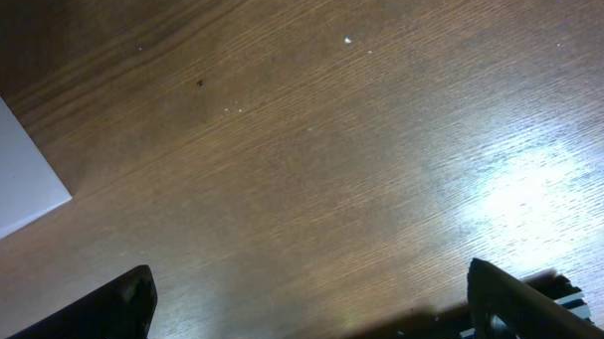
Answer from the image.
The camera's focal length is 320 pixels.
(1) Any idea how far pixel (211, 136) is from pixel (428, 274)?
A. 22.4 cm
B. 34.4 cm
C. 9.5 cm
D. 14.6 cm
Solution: A
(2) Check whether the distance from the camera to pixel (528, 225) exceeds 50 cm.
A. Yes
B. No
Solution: B
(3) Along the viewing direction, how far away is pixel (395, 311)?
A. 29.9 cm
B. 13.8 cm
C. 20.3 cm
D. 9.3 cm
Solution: A
